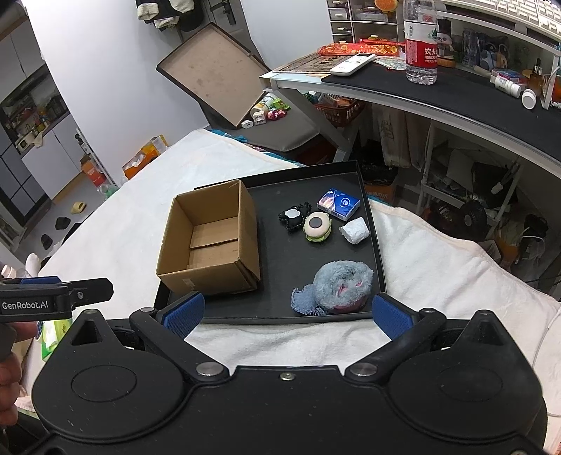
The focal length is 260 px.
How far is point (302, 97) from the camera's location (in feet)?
2.074

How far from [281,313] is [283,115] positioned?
782mm

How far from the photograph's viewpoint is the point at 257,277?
16.92 inches

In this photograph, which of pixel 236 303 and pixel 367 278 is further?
pixel 236 303

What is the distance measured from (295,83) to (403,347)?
572mm

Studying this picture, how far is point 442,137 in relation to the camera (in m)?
0.750

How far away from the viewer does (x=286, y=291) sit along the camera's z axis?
1.446ft

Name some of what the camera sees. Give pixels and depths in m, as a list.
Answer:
- black tray (354, 175): 0.576 m
- burger-shaped squishy (317, 226): 0.476 m
- black toy (293, 216): 0.515 m
- empty cardboard box (210, 245): 0.529 m
- white wad (355, 230): 0.449 m
- blue packet (338, 204): 0.504 m

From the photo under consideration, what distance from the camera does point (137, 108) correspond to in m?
1.430

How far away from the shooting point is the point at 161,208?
2.229ft

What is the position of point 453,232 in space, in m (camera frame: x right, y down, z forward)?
(0.632, 0.010, 0.859)

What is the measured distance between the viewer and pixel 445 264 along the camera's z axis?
39.3 centimetres

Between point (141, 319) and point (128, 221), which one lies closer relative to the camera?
point (141, 319)

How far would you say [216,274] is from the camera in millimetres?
392

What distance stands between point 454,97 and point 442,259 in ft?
0.938

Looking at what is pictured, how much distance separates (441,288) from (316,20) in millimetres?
1002

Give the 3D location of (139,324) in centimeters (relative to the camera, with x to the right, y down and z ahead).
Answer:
(-5.0, 3.2, 7.3)

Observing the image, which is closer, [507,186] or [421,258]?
[421,258]
